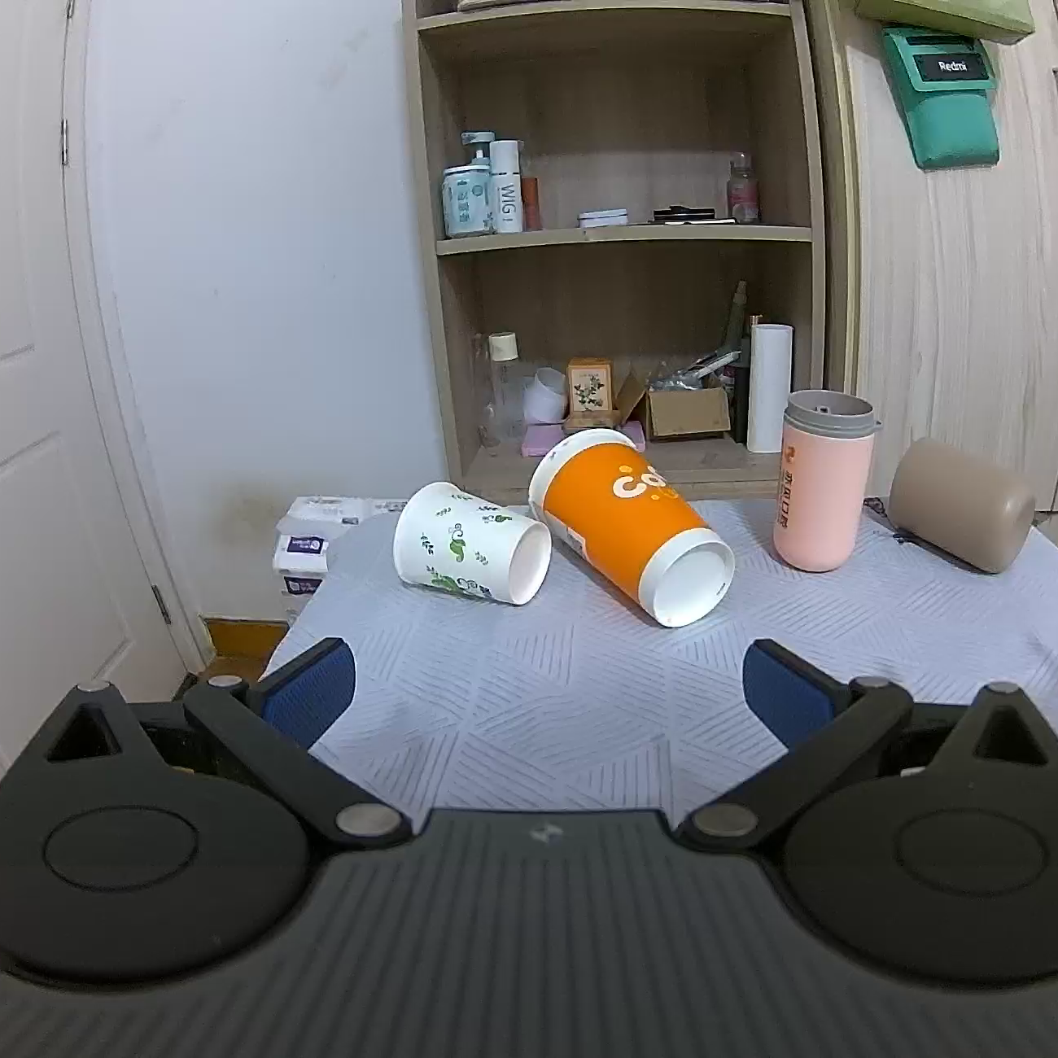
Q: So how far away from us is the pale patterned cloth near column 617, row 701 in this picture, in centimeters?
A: 32.7 centimeters
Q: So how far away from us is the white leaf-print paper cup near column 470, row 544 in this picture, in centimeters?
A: 38.7 centimeters
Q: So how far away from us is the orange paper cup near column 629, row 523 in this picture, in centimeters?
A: 38.5 centimeters
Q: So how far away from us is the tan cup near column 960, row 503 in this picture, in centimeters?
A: 38.2 centimeters
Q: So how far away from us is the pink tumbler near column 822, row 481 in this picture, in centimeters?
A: 39.4 centimeters
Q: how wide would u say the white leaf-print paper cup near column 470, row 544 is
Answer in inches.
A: 2.6 inches
